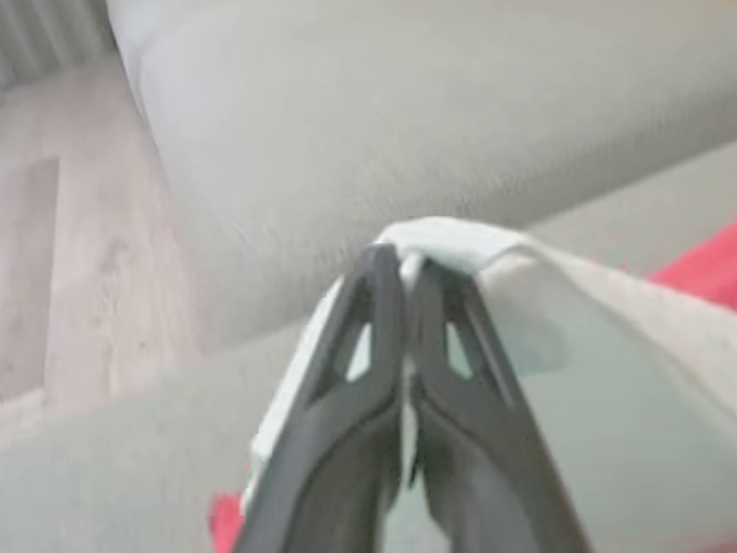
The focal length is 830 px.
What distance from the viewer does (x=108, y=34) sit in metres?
3.389

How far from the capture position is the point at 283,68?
0.859 m

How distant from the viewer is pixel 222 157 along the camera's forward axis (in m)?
0.738

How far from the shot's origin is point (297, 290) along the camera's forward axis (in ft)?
1.778

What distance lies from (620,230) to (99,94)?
266.9 centimetres

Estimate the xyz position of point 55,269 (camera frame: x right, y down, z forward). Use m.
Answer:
(-0.565, -0.014, 1.528)

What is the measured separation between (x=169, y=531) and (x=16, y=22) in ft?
11.385

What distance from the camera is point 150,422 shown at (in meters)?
0.352

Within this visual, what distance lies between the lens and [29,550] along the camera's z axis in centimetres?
29.8

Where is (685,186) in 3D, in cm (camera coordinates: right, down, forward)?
(16.0, -4.6, 40.9)

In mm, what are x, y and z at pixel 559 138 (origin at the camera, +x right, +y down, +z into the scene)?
(134, -97, 572)

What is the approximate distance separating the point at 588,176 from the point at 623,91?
0.289 ft

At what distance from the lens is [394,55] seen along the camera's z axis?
771 mm

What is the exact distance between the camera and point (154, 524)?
0.946ft

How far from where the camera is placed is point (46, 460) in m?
0.352

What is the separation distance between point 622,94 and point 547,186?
0.107m
